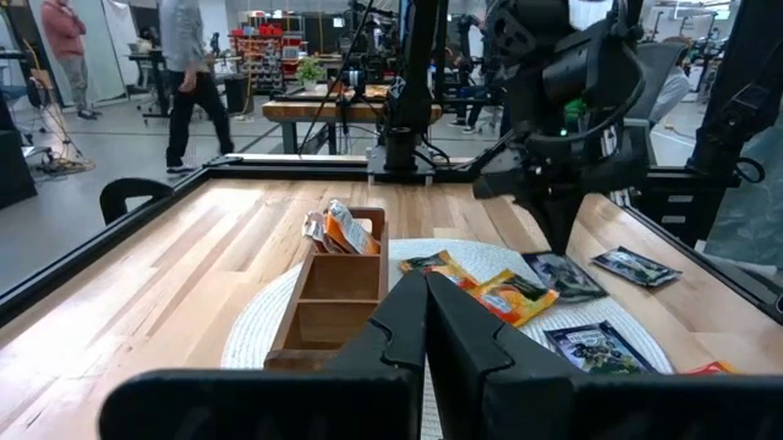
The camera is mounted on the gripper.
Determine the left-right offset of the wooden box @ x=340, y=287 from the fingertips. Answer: 2.5 inches to the left
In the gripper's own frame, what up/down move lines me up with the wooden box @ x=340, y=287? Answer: 5.2 inches down
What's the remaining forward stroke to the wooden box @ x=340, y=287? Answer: 9.4 inches
